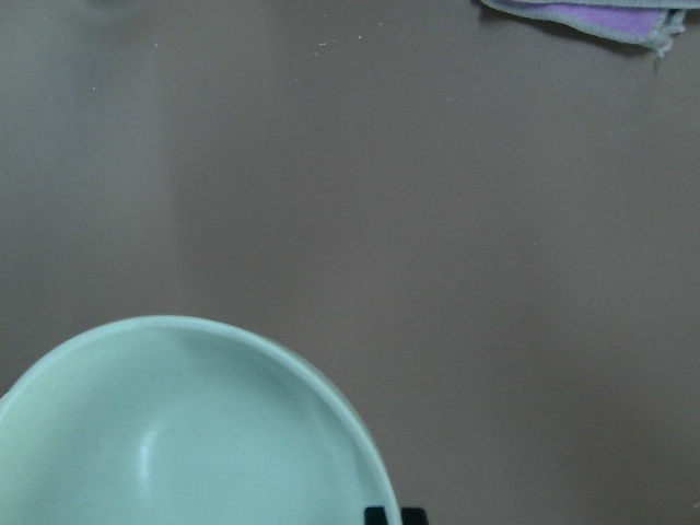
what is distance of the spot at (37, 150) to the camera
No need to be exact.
By my estimate, the spot at (37, 150) is 45 cm from the camera.
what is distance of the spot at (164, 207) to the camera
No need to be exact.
By my estimate, the spot at (164, 207) is 41 cm from the camera.
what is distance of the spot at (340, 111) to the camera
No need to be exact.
By my estimate, the spot at (340, 111) is 36 cm from the camera.
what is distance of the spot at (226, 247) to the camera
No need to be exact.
By my estimate, the spot at (226, 247) is 39 cm from the camera.
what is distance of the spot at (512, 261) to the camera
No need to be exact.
By my estimate, the spot at (512, 261) is 32 cm from the camera.
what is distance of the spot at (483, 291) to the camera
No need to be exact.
By my estimate, the spot at (483, 291) is 32 cm from the camera.
